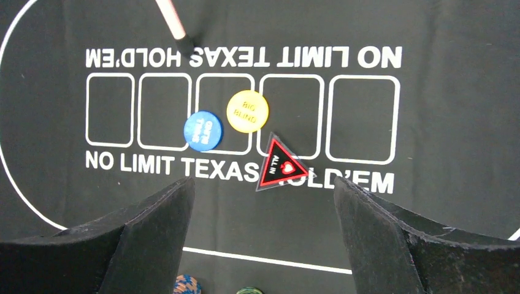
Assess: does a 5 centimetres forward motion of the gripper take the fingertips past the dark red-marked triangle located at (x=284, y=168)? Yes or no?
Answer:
No.
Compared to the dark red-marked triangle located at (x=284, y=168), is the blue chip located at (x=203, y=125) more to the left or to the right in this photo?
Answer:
left
